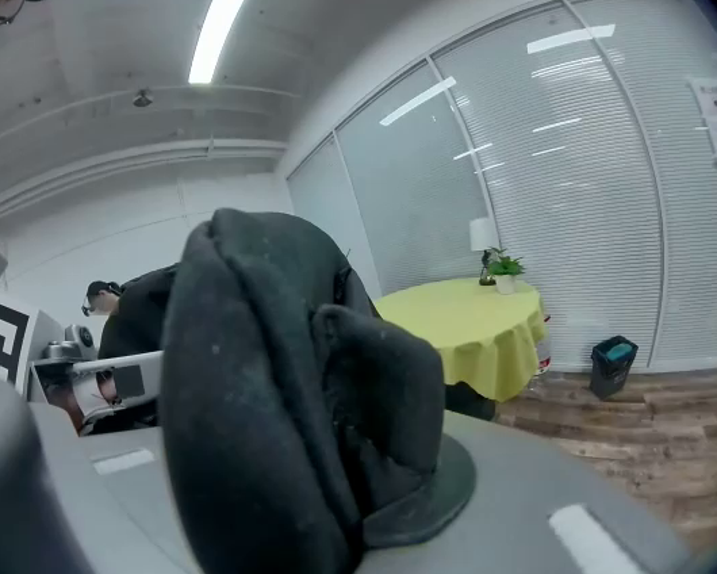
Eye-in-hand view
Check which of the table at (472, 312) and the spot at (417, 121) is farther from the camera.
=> The spot at (417, 121).
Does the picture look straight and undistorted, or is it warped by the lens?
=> It looks warped, with straight lines such as the window frames bending as if seen through a wide-angle lens.
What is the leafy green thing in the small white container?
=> It is a potted plant.
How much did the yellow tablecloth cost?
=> The photo doesn't show what the tablecloth cost, so I can't tell.
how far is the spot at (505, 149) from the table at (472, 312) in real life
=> Approximately 1.09m.
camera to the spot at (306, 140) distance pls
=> Approximately 2.12m.
